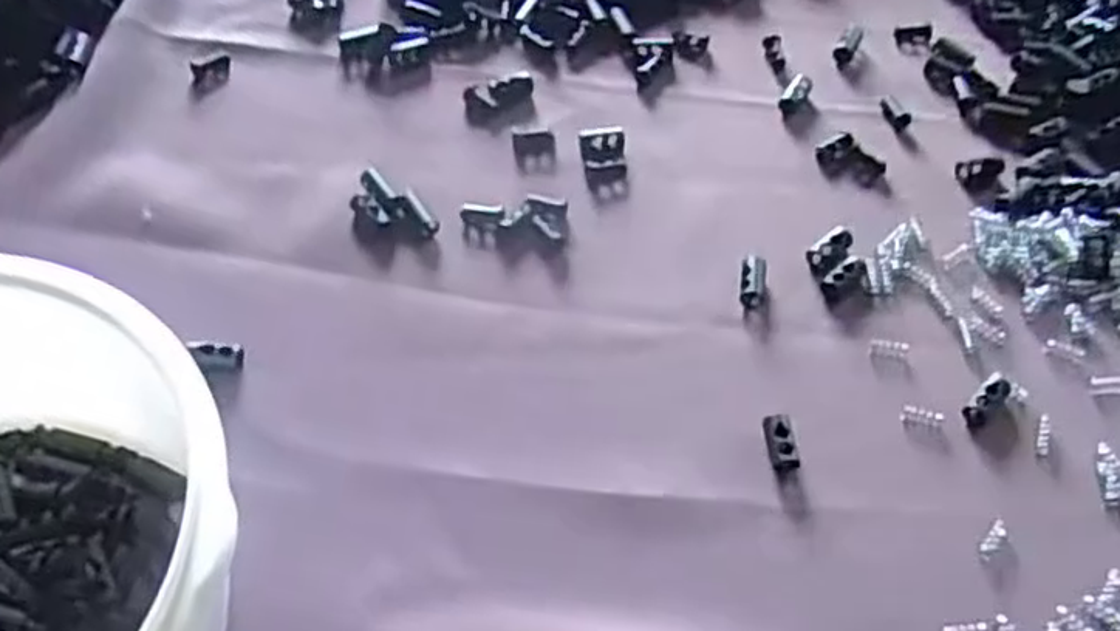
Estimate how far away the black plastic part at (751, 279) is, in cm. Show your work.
Opposite edges: (753, 254), (752, 310)
True size ≈ 2.0 cm
Size in the image = √((753 − 752)² + (310 − 254)²) = 56 px
Focal length ≈ 1040 px
Distance from the camera = focal length × true size / size in the image = 1040 × 2.0 / 56 = 37.1 cm
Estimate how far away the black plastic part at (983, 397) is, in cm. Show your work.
Opposite edges: (965, 423), (1008, 379)
True size ≈ 2.1 cm
Size in the image = √((1008 − 965)² + (423 − 379)²) = 62 px
Distance from the camera = focal length × true size / size in the image = 1040 × 2.1 / 62 = 35.2 cm
